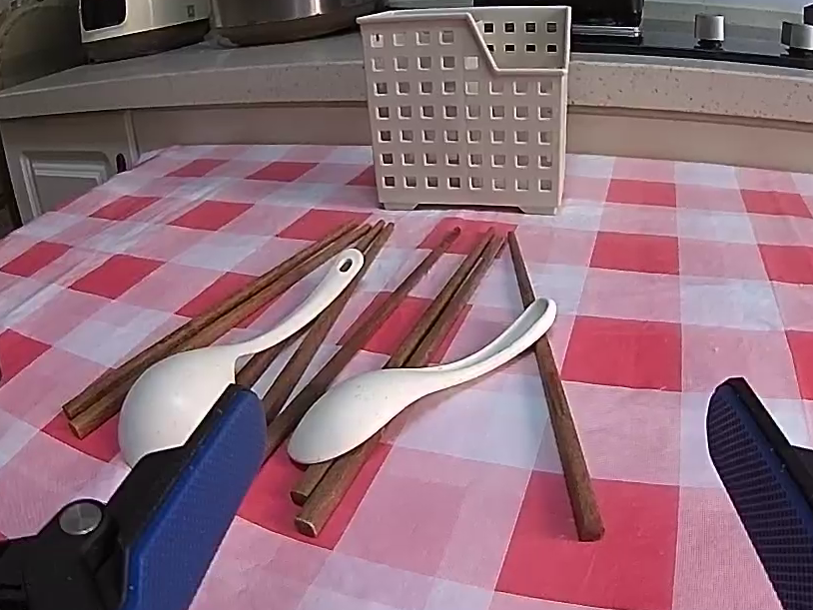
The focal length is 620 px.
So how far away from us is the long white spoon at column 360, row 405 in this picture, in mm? 228
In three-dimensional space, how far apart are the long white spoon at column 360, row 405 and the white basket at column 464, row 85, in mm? 261
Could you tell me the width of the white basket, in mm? 144
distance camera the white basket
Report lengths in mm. 424
